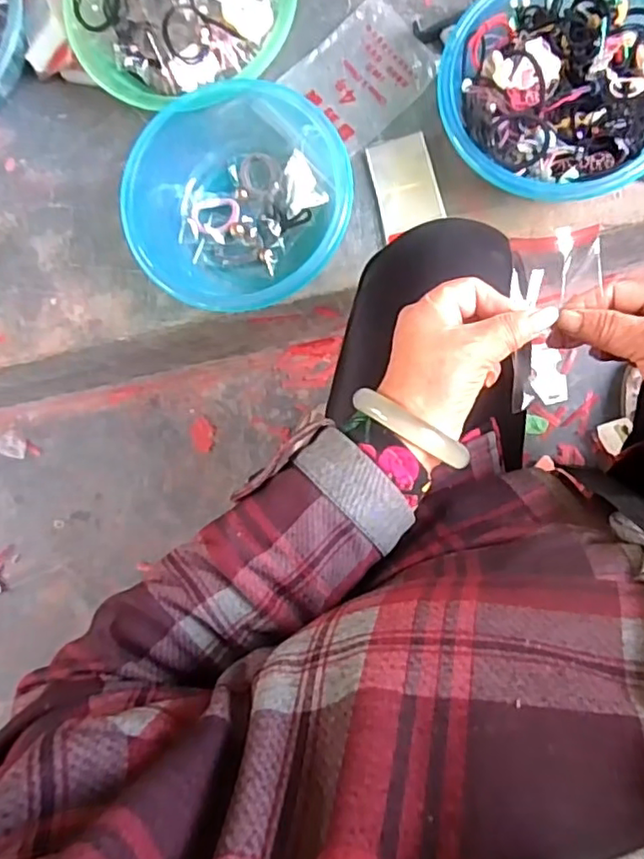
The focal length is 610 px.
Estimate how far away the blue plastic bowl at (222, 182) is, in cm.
62.6
